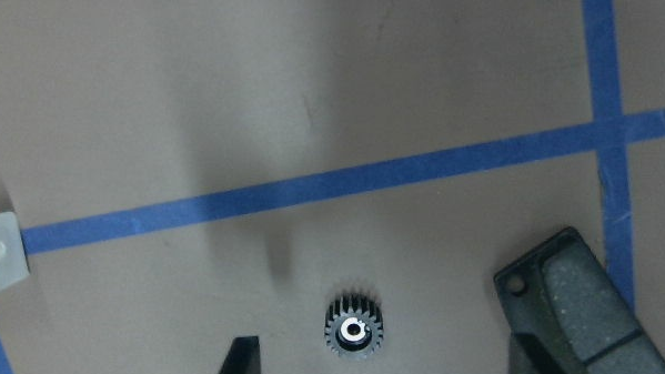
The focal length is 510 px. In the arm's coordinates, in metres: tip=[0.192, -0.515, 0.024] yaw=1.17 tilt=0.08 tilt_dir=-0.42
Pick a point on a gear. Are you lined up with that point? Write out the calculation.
Gear: at (353, 319)
Where the gripper would land: (377, 315)
Offset right in the picture ≈ -0.009 m
Offset up in the picture ≈ -0.002 m
Picture right, in the arm's axes = (cos(yaw), sin(yaw)) = (cos(1.17), sin(1.17)) = (0.390, 0.921)
Picture up, in the arm's axes = (-sin(yaw), cos(yaw)) = (-0.921, 0.390)
Move = offset right × picture right + offset up × picture up = -0.009 × (0.390, 0.921) + (-0.002) × (-0.921, 0.390) = (-0.002, -0.009) m
New position = tip + move = (0.192, -0.515) + (-0.002, -0.009) = (0.190, -0.524) m
Length of the move = √((-0.002)² + (-0.009)²) = 0.009 m
Lined up (within 0.02 m)? 0.009 < 0.02, so yes
